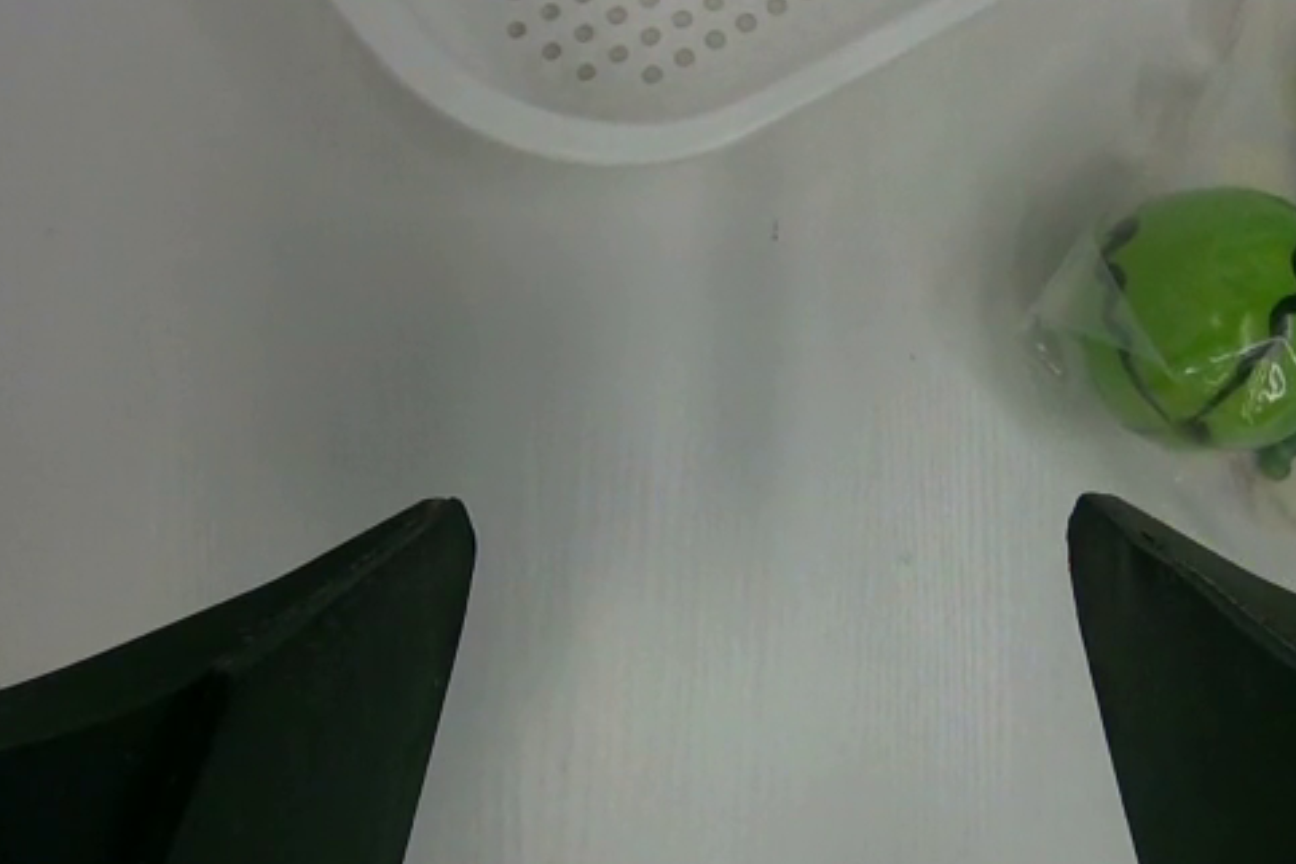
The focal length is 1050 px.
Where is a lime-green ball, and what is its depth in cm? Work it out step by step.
Position in the image: (1219, 342)
Edge pixels: (1174, 197), (1257, 446)
Size in pixels = sqrt((1257 - 1174)**2 + (446 - 197)**2) = 262 px
Real size ~ 7.8 cm
Distance from the camera = focal length * real size / size in pixels = 1050 * 7.8 / 262 = 31.3 cm
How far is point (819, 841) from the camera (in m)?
0.345
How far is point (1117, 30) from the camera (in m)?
0.369
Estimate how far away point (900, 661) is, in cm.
35.1
